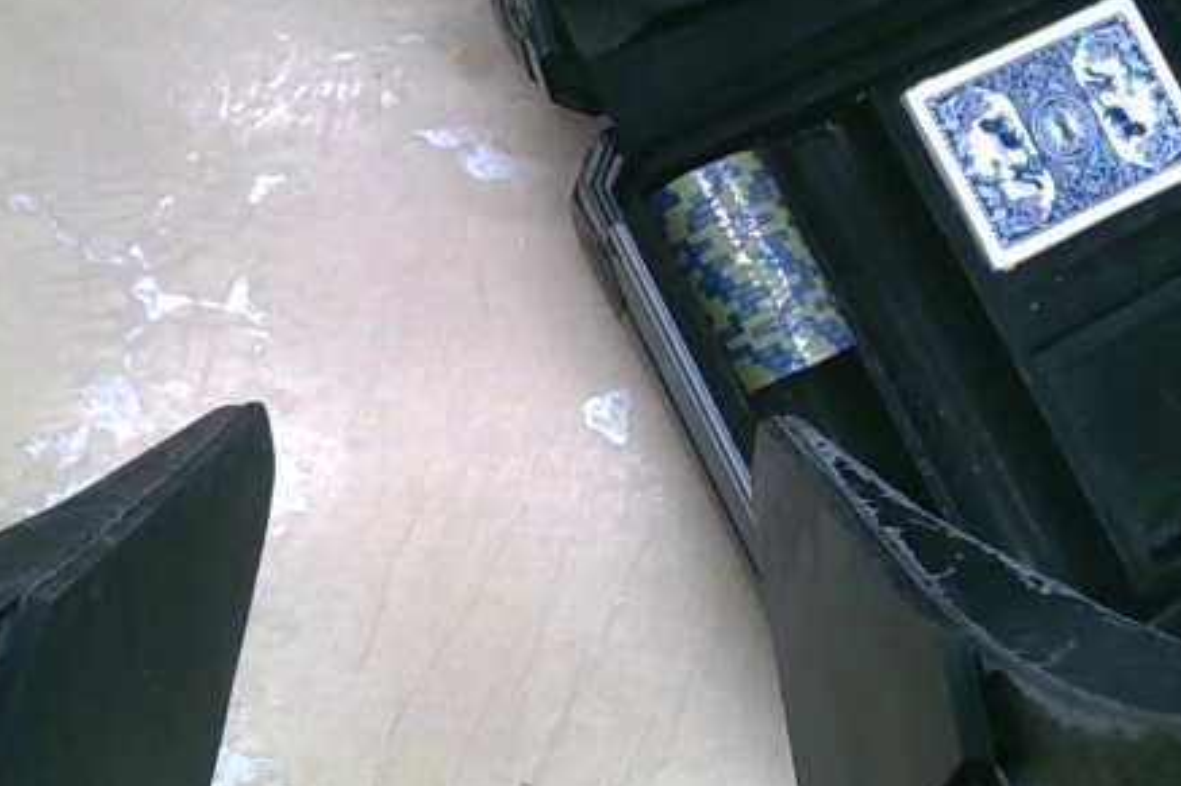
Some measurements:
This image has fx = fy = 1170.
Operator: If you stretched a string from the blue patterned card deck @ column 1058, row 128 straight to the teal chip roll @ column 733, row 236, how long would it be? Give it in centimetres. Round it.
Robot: 12 centimetres
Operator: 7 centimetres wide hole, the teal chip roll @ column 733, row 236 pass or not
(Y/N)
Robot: Y
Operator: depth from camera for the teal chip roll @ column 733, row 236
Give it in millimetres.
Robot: 343 millimetres
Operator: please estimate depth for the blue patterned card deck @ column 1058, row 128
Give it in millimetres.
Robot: 381 millimetres
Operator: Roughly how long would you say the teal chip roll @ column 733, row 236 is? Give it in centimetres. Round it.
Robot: 7 centimetres
